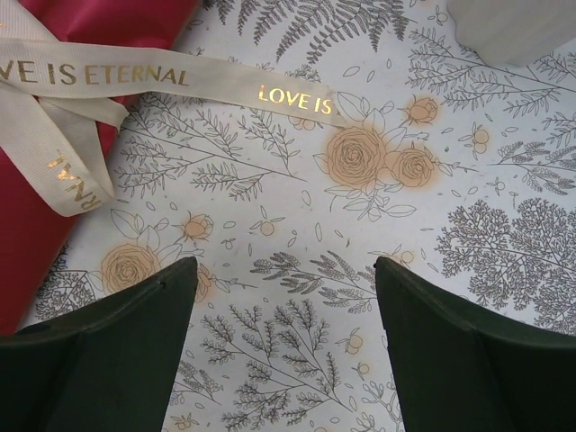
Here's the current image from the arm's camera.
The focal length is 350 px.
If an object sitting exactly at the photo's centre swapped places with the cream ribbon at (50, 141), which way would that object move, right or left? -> left
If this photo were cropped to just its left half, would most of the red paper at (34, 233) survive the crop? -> yes
